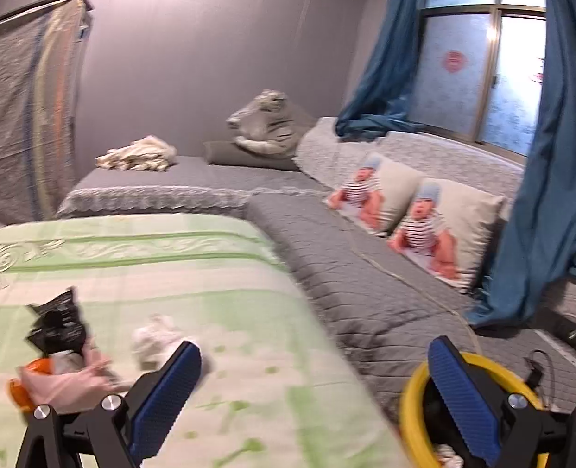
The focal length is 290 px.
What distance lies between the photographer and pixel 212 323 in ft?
1.099

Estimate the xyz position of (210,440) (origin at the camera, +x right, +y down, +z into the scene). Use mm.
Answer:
(-73, 174, 192)

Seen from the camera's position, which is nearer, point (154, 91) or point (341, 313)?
point (341, 313)

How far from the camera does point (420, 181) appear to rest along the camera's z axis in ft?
3.842

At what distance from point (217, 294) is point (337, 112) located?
2496 millimetres

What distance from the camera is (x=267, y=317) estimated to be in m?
0.363

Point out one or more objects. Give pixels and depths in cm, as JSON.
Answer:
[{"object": "green bed", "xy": [222, 272], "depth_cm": 44.1}]

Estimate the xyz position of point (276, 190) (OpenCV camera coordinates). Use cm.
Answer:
(-6.4, -23.7, 153.3)

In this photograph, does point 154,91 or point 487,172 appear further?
point 154,91

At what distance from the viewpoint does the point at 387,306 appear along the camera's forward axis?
0.671 metres

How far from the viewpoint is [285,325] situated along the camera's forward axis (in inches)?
13.95

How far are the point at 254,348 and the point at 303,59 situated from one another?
2499 mm

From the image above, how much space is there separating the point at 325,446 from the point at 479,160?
1304 millimetres

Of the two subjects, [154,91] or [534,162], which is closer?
[534,162]

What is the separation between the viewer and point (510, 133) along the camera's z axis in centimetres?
123.2

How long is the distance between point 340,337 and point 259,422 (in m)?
0.485

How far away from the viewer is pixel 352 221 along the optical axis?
126.6 centimetres

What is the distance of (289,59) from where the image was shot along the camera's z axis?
6.962ft
